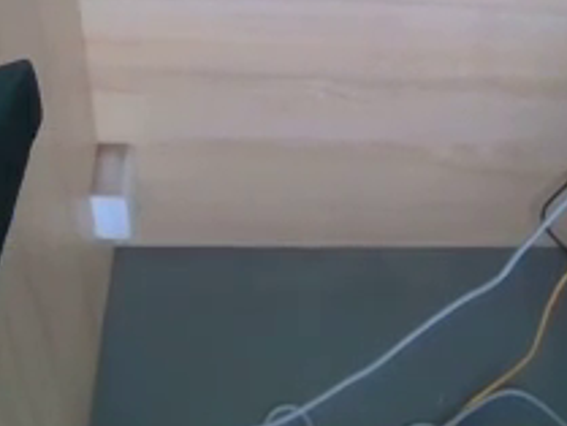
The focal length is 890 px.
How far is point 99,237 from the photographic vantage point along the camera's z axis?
1.046 meters

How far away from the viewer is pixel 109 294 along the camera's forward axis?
113.1 centimetres

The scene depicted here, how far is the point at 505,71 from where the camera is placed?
0.978 meters

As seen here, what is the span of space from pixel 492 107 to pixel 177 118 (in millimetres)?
350

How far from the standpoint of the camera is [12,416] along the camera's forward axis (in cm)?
68.0

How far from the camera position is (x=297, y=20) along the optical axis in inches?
35.78

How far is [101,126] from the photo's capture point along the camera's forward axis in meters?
1.010

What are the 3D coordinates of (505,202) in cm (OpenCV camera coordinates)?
(27.8, -1.2, 115.0)

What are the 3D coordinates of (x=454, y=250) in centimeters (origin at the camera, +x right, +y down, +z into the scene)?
(22.0, 5.1, 119.8)

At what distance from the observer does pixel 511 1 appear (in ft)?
2.963

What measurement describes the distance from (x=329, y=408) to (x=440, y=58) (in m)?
0.417

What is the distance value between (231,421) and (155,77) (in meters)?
0.393

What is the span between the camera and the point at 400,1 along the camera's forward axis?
2.940 feet

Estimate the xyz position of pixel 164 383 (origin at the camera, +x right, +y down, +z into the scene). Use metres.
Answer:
(-0.136, 0.194, 1.073)

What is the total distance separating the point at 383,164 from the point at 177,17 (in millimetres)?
318

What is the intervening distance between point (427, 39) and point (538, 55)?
12.6 centimetres

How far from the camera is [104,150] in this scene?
39.92 inches
